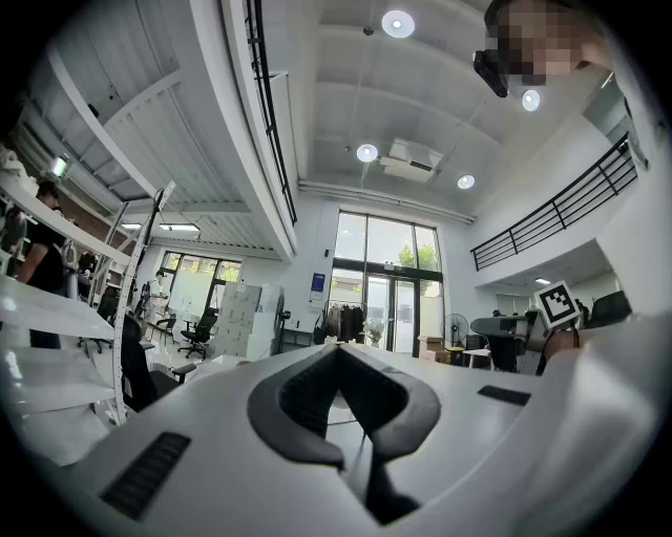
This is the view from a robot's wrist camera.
Is the spot at (270, 224) nearer the camera than the spot at (307, 205), or is it the reverse? Tell me briefly. Answer: The spot at (270, 224) is nearer.
Is the spot at (261, 313) nearer the camera than the spot at (453, 199), or is it the reverse? Tell me briefly. Answer: The spot at (261, 313) is nearer.
Need depth of the spot at (419, 152) from the camera. Answer in metres. Tell me briefly. Answer: Estimated at 3.34 m.
depth of the spot at (415, 133)
Answer in metres. Tell me briefly. Answer: Looks like 3.28 m.
What is the distance between the spot at (270, 224) and the spot at (453, 199), measured point to point? Answer in metres. Tell me briefly. Answer: Roughly 6.53 m in a straight line.
Estimate how far from the lens the spot at (248, 235) is. Answer in metres. Tell me briefly. Answer: 3.36 m.
What's the 3D distance the spot at (415, 133) to the spot at (307, 205)? Answer in metres. Tell me briefly. Answer: approx 3.76 m
